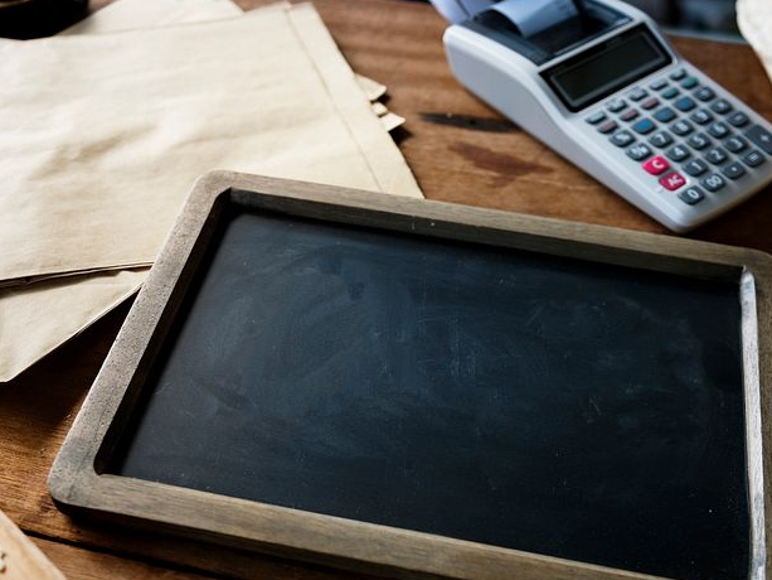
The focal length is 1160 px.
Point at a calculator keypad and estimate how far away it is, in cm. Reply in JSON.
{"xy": [694, 130], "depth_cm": 67.8}
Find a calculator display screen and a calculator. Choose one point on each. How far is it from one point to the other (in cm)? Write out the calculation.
Calculator display screen: at (606, 67), depth ≈ 70.5 cm
Calculator: at (617, 102), depth ≈ 69.1 cm
Offset across the image ≈ 2.6 cm
Depth offset = 70.5 - 69.1 = 1.4 cm
Total distance = sqrt(offset across the image^2 + depth offset^2) = sqrt(2.6^2 + 1.4^2) = 3.0 cm
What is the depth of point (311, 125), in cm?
70.6
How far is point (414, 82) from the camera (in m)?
0.751
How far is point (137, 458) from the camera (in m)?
0.534
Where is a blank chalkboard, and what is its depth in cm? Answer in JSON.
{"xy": [448, 396], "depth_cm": 55.9}
